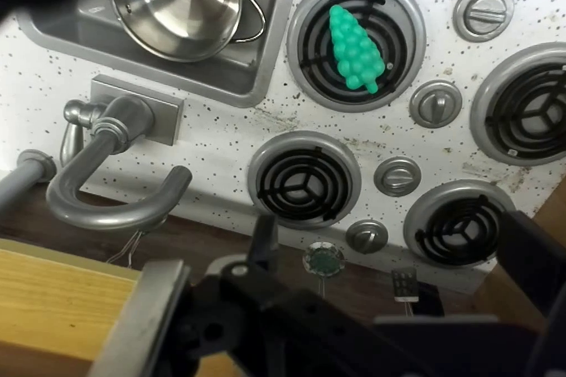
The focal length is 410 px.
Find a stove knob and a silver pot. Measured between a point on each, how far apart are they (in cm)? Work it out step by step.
Stove knob: pixel (367, 233), depth ≈ 52.1 cm
Silver pot: pixel (178, 13), depth ≈ 42.5 cm
Offset across the image ≈ 31.8 cm
Depth offset = 52.1 − 42.5 = 9.6 cm
Total distance = √(offset across the image² + depth offset²) = √(31.8² + 9.6²) = 33.2 cm
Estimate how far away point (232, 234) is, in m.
0.524
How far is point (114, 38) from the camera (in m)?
0.432
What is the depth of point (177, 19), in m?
0.425
